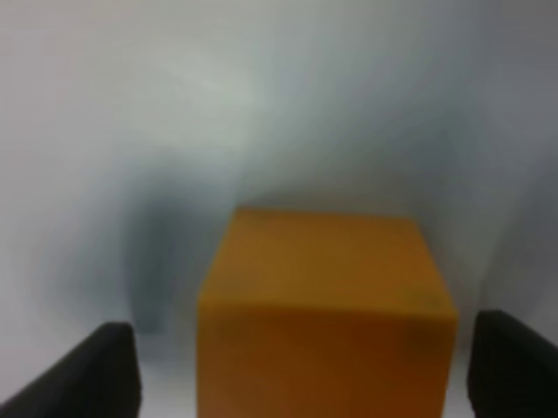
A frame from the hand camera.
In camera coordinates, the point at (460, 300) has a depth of 12 centimeters.
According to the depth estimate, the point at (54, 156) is 11 centimeters from the camera.
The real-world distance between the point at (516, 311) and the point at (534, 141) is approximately 4 centimeters.
